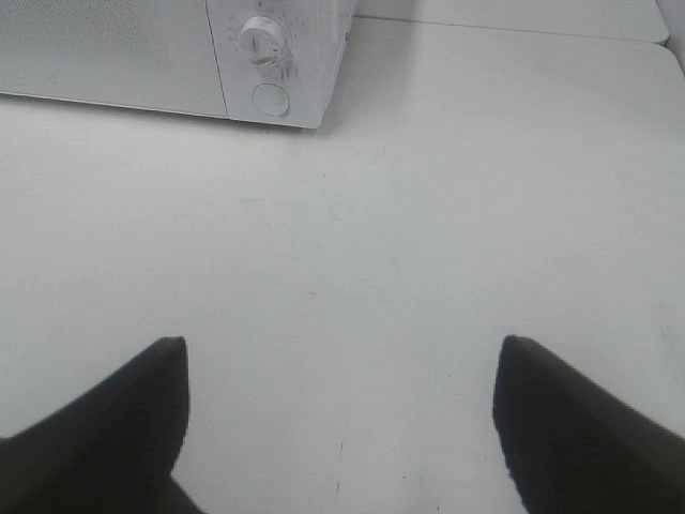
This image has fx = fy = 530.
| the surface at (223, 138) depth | 53.6 cm |
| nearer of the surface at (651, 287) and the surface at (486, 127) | The surface at (651, 287) |
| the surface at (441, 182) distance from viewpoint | 49.9 cm |
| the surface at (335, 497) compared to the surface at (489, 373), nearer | The surface at (335, 497) |
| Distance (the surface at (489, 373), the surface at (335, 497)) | 13.5 cm |
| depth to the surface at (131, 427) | 8.9 cm |
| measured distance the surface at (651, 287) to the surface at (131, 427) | 43.9 cm |
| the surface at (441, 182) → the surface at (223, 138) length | 22.0 cm |
